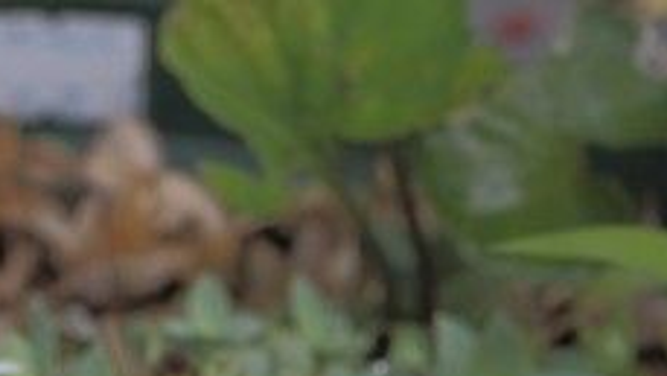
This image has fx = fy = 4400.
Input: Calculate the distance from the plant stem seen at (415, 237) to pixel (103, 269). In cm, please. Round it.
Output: 4 cm
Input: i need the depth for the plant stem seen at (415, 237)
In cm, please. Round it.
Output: 49 cm
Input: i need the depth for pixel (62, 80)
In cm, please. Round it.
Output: 54 cm
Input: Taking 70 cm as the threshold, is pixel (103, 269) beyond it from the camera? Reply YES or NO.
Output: NO
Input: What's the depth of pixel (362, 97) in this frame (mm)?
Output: 473 mm
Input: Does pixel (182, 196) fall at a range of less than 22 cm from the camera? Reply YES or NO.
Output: NO
